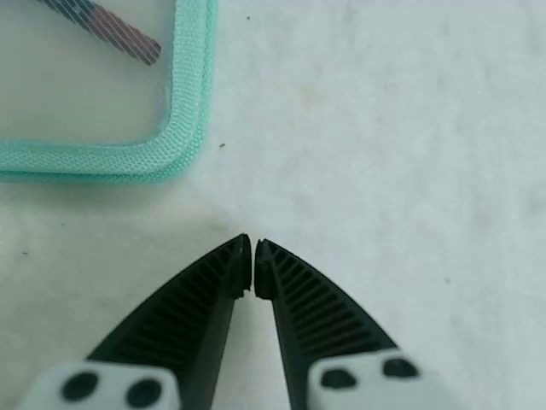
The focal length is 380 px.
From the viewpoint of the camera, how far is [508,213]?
0.15m

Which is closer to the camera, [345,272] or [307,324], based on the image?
[307,324]

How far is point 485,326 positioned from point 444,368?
0.071 feet

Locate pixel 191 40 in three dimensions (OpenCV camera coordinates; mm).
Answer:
(-31, -57, 134)

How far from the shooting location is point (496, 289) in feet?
0.47

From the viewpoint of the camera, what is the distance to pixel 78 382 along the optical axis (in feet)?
0.23

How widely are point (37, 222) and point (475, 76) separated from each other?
0.607 feet

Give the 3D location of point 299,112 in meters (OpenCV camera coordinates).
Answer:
(0.007, -0.038, 0.157)

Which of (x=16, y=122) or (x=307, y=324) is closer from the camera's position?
(x=307, y=324)

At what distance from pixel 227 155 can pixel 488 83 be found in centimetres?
11.0

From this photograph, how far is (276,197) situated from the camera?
0.15m

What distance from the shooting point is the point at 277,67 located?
16.1 cm

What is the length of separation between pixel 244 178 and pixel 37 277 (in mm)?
88

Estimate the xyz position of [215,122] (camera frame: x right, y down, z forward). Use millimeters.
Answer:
(-27, -34, 158)

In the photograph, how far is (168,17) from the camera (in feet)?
0.54

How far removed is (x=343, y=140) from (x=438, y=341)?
0.08m

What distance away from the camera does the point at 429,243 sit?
0.483ft

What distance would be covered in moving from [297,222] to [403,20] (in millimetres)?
96

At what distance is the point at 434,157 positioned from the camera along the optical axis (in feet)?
0.50

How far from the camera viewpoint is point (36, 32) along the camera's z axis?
16.5cm
